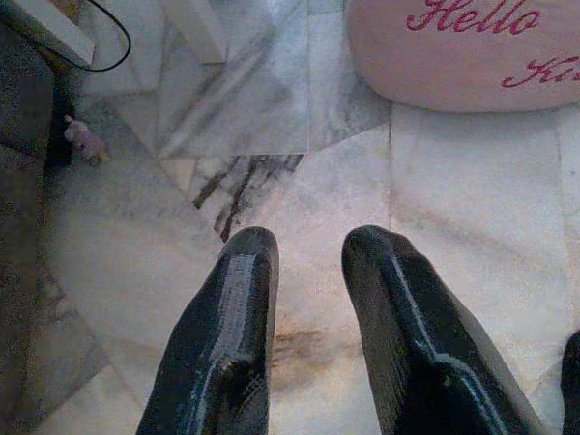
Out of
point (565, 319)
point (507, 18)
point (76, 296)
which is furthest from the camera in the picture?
point (76, 296)

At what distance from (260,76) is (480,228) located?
458 millimetres

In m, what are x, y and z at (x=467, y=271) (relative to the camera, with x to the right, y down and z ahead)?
(0.276, 0.083, 0.612)

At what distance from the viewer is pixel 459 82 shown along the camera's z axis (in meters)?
0.532

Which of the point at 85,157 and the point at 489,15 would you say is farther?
the point at 85,157

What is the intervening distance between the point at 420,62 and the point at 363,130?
165 millimetres

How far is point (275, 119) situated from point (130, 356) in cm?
47.6

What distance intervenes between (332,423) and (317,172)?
39.5cm

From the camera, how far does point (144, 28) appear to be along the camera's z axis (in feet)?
2.518

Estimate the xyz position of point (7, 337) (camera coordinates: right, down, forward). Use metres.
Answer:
(-0.438, 0.187, 0.602)

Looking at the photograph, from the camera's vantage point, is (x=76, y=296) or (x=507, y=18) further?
(x=76, y=296)

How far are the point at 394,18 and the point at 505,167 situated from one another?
30.9 centimetres

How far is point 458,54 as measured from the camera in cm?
49.0

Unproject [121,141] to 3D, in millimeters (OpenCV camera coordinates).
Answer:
(-320, -144, 741)

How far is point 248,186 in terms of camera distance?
68.4 cm

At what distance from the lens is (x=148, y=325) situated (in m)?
0.667

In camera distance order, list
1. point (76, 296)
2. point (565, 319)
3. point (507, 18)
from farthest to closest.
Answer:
1. point (76, 296)
2. point (565, 319)
3. point (507, 18)

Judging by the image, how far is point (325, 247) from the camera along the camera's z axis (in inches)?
25.30

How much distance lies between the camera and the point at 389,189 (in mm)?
645

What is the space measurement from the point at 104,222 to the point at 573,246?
786 millimetres

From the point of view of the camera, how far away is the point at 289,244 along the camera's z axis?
65.3 centimetres

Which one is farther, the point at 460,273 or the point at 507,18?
the point at 460,273

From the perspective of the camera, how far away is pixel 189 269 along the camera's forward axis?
2.217ft
